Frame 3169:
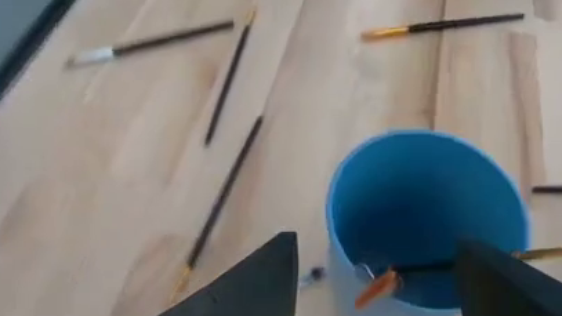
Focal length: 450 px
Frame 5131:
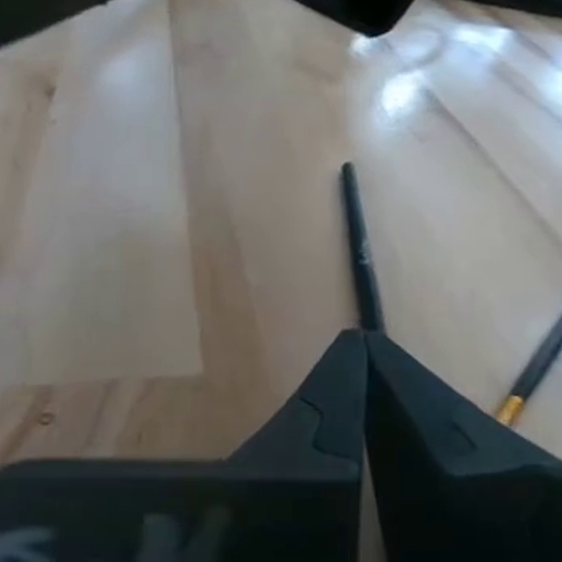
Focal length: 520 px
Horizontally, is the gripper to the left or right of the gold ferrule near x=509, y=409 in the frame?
left
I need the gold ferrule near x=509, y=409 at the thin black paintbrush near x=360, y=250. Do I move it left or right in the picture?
left
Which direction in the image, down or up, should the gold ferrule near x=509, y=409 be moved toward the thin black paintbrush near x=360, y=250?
up
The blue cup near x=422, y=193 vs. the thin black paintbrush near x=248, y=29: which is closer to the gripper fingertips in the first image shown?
the blue cup
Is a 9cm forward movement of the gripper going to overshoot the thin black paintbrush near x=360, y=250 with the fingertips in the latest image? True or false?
true
